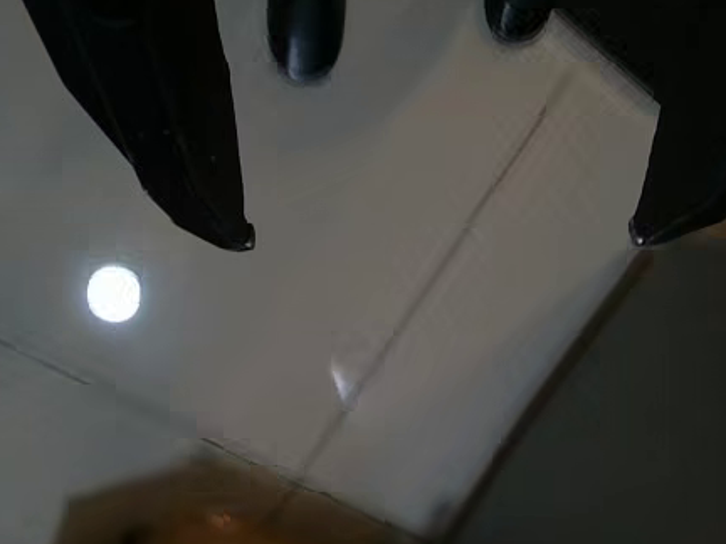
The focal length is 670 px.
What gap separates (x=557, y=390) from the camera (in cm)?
80.4

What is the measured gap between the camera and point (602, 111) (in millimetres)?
742

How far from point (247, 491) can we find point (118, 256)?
308mm

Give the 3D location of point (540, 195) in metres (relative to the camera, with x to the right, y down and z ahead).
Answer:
(0.201, -0.086, 0.756)

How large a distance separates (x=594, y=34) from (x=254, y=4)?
0.35 meters

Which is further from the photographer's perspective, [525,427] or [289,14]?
[525,427]

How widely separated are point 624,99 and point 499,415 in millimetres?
399

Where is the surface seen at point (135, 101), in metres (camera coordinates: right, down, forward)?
(-0.025, -0.019, 0.076)

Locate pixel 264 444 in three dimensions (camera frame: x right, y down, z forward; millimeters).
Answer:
(-113, 199, 761)

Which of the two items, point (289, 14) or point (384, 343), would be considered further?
point (384, 343)

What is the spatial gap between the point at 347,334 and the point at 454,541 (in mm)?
303

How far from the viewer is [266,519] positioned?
776mm

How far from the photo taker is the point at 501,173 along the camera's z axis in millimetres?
737

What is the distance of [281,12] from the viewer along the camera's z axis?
563mm

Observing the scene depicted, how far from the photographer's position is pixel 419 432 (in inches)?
31.63

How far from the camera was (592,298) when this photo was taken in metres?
0.81

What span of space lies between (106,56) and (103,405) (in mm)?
704

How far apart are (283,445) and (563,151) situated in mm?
463

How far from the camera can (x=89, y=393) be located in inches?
27.61

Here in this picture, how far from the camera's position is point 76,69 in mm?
73
